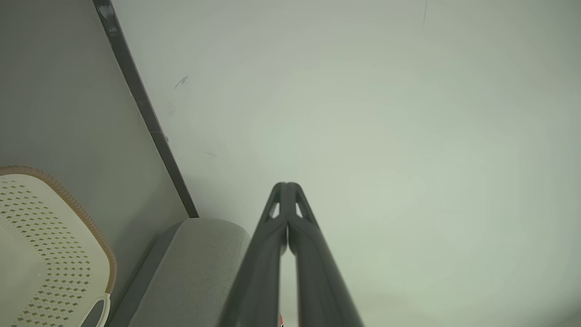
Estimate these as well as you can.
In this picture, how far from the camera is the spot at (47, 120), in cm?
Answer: ~46.3 centimeters
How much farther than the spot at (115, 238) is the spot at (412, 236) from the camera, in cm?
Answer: ~38.1 centimeters
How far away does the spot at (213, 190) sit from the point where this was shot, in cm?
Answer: ~91.3 centimeters
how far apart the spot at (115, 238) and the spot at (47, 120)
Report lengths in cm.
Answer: ~37.3 centimeters
